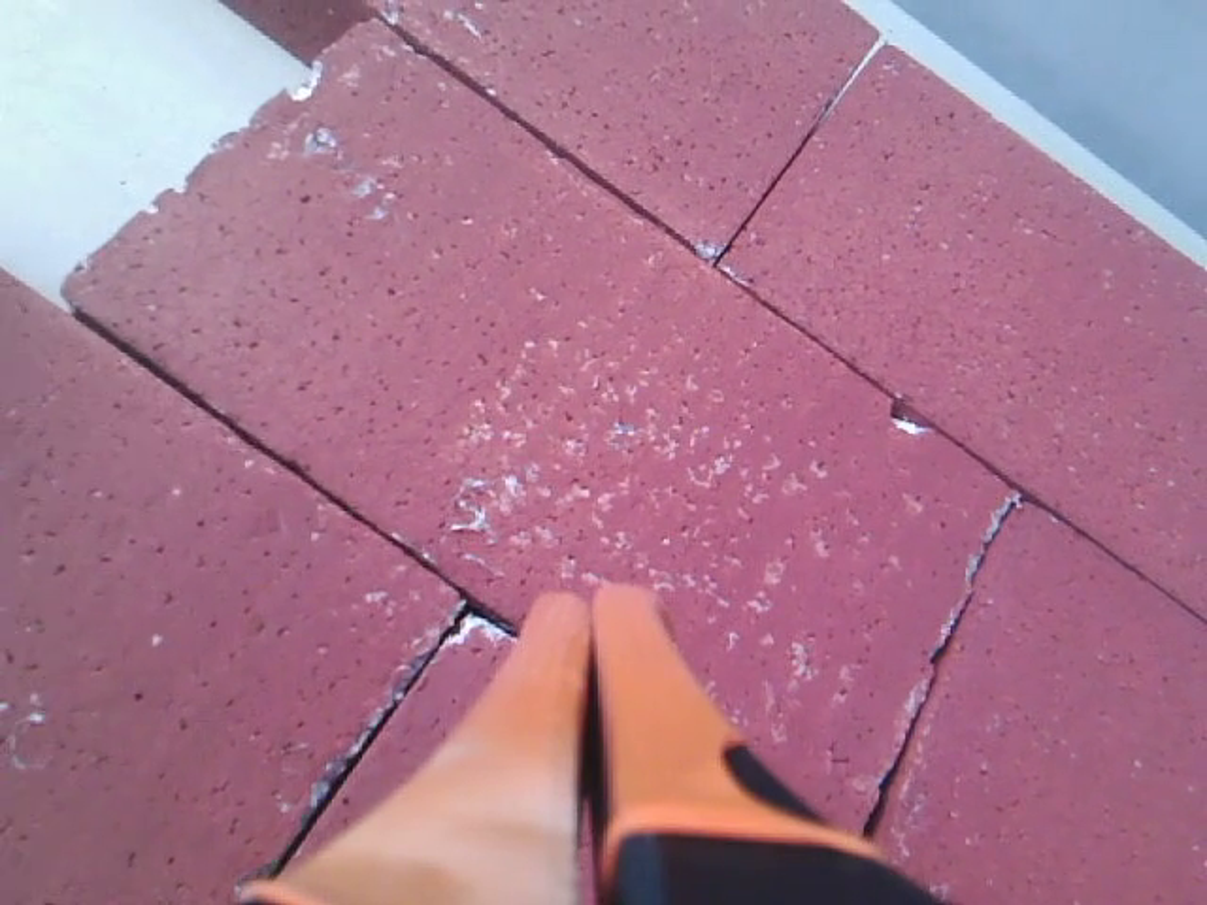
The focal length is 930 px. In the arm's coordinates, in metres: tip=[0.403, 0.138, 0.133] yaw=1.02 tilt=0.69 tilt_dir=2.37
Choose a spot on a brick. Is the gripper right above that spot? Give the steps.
Brick: at (962, 268)
Going straight down, the gripper lands at: (508, 680)
Gap right in the image ≈ 0.138 m
Gap up in the image ≈ 0.127 m
Image right, in the arm's axes = (cos(yaw), sin(yaw)) = (cos(1.02), sin(1.02)) = (0.523, 0.852)
Image up, in the arm's axes = (-sin(yaw), cos(yaw)) = (-0.852, 0.523)
Move = gap right · image right + gap up · image up = 0.138 · (0.523, 0.852) + 0.127 · (-0.852, 0.523) = (-0.036, 0.184) m
New position = tip + move = (0.403, 0.138) + (-0.036, 0.184) = (0.367, 0.322) m
Length of the move = √((-0.036)² + 0.184²) = 0.187 m
Lined up (within 0.02 m)? 0.187 ≥ 0.02, so no
